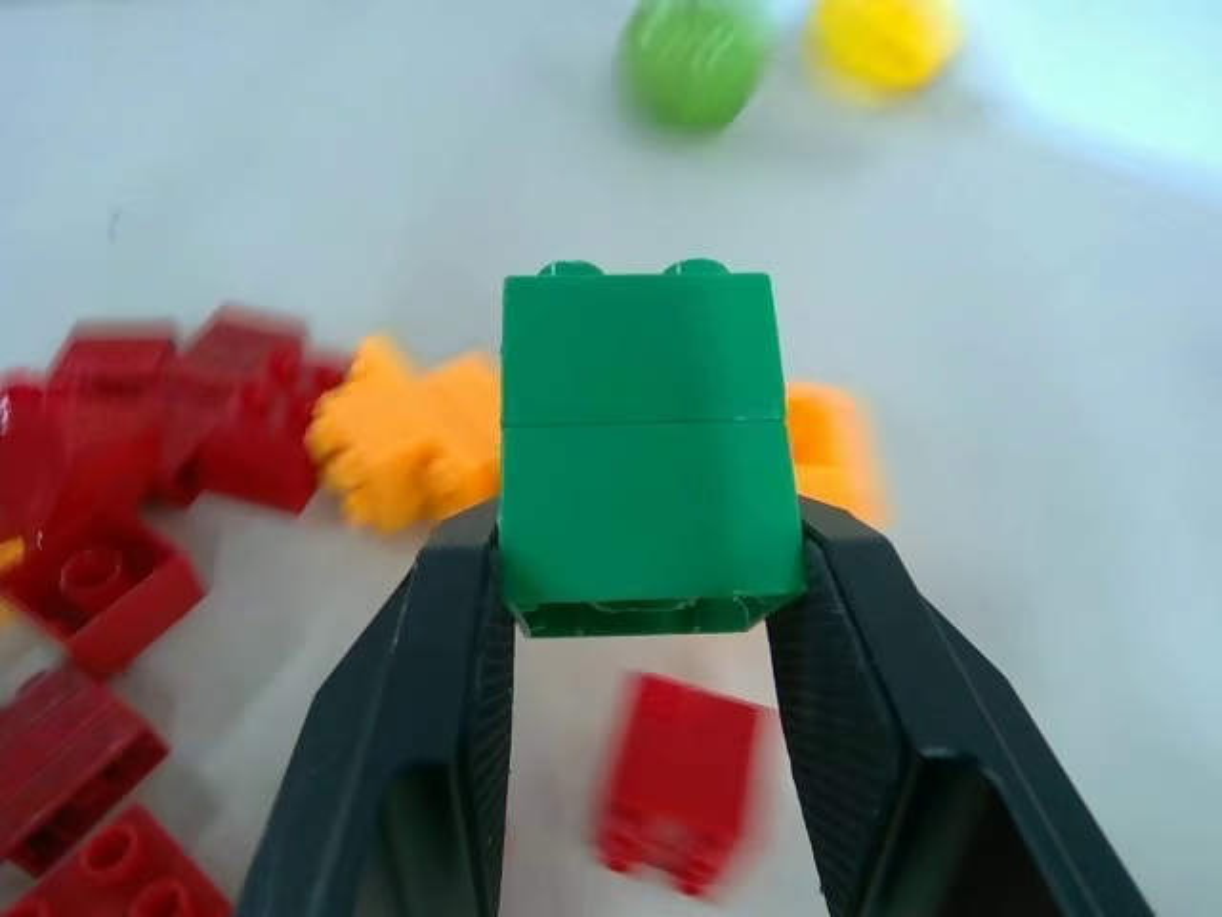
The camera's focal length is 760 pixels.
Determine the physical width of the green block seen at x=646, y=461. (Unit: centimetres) Around 3.2 centimetres across.
